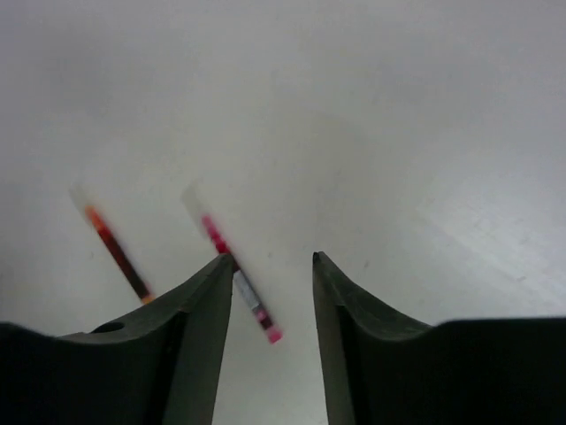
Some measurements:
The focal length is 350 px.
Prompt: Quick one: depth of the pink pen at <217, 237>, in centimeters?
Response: Around 27.2 centimeters.

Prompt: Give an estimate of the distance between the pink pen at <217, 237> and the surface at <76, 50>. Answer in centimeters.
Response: It comes to 23.9 centimeters.

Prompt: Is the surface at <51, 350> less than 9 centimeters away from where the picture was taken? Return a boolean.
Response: true

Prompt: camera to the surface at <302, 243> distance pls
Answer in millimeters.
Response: I'd estimate 256 millimeters.

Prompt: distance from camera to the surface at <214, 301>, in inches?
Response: 4.2 inches or so.

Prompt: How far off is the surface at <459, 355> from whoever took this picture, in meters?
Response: That's 0.031 meters.

